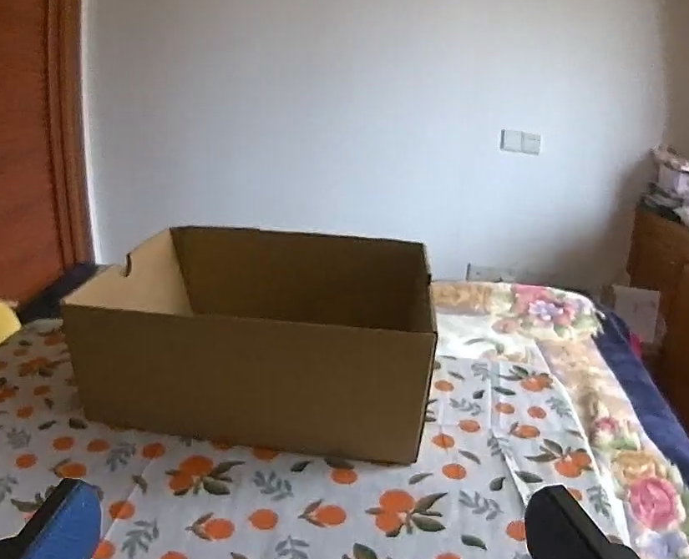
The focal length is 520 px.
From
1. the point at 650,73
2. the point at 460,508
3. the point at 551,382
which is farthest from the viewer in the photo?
the point at 650,73

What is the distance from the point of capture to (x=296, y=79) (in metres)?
2.04

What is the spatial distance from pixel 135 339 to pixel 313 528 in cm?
19.9

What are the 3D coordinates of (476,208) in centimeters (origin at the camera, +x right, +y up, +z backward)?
(56.5, 31.2, -215.3)

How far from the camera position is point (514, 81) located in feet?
6.41

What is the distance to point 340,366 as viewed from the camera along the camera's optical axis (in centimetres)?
37.0

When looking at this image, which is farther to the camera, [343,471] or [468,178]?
[468,178]

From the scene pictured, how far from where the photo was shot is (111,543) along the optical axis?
0.971 feet

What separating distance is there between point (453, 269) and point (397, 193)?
1.377ft

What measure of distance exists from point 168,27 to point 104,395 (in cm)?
208.5

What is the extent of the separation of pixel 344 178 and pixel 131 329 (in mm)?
1860

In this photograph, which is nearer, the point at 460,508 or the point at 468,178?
the point at 460,508

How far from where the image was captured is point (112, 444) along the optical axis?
399 millimetres

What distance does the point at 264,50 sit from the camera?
2009mm

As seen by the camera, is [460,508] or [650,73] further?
[650,73]

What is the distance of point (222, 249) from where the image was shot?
594mm

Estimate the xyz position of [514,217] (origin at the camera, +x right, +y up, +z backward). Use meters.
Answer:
(0.733, 0.279, -2.144)

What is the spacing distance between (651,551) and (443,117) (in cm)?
180.1

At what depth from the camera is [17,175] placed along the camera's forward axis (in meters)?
1.04

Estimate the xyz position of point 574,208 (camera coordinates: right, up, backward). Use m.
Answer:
(1.006, 0.327, -2.096)

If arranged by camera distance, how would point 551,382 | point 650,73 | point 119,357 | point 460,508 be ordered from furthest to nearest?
point 650,73 > point 551,382 > point 119,357 > point 460,508

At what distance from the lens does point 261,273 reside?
1.963 ft

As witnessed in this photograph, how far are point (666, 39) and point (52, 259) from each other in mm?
2497
